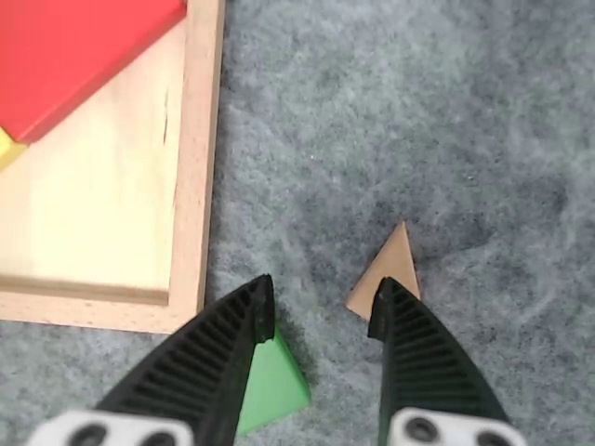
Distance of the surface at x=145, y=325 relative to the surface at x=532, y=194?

about 13.9 cm

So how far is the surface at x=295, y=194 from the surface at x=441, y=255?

about 5.5 cm

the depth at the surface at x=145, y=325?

about 14.0 cm

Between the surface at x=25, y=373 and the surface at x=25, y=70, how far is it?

about 10.5 cm

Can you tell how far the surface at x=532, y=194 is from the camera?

about 14.5 cm

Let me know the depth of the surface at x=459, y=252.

about 14.7 cm

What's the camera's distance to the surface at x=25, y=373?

about 15.2 cm

